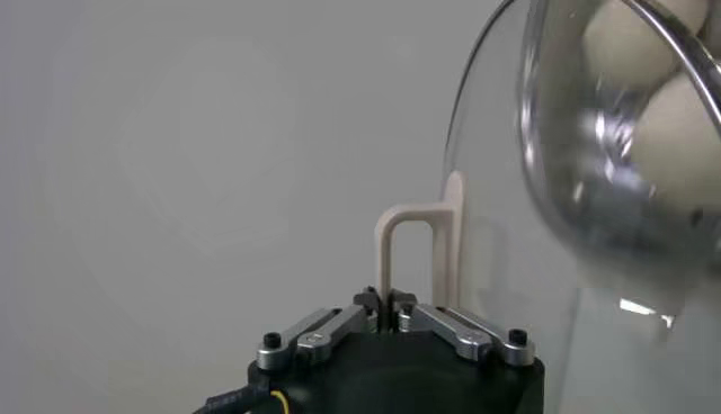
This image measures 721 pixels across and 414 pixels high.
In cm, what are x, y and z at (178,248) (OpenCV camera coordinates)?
(-27.6, 5.6, 54.8)

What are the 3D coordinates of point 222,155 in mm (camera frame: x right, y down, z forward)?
(-202, -78, 526)

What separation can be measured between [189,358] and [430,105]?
535mm

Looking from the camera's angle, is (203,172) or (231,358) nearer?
(203,172)

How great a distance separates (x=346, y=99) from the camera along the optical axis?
521mm

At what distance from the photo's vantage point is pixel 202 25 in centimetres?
49.9

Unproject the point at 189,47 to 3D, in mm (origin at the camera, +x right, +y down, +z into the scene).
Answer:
(-239, -223, 503)

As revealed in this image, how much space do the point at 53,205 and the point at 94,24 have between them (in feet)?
0.854

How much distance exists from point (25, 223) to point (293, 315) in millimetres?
411

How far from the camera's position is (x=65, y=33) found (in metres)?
0.492

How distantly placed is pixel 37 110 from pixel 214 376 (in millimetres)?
462

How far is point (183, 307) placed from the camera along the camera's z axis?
56.3 cm

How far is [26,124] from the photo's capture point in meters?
0.507

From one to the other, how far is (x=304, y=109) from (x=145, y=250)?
12.39 inches

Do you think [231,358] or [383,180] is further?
[231,358]

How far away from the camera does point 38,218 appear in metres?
0.531

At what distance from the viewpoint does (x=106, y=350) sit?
0.570 metres

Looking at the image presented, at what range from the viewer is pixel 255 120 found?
1.707 feet

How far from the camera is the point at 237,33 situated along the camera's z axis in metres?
0.502

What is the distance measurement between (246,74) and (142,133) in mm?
169
